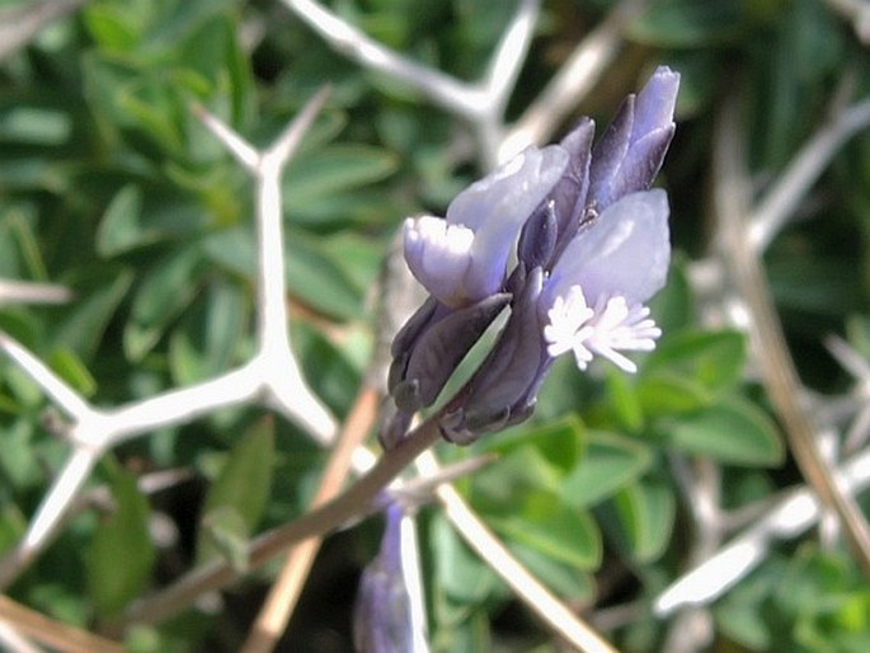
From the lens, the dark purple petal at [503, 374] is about 8.9 centimetres away.
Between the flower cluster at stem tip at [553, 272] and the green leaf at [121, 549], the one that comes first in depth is the flower cluster at stem tip.
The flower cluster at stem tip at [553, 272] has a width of 1.1 centimetres.
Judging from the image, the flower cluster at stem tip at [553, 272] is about 2.0 centimetres long.
